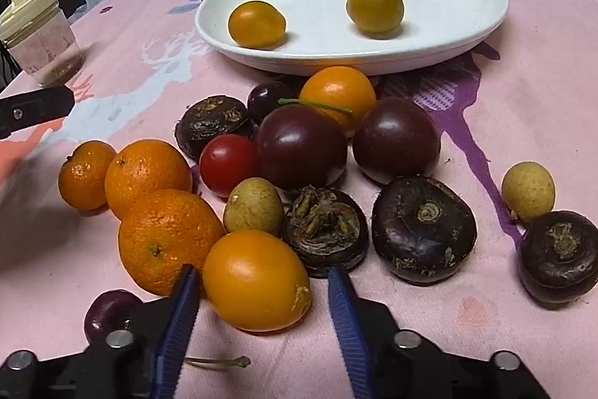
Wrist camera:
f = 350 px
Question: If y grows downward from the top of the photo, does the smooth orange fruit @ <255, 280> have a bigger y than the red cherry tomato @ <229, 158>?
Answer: yes

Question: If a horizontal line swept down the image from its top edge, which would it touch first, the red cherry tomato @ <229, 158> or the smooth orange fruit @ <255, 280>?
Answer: the red cherry tomato

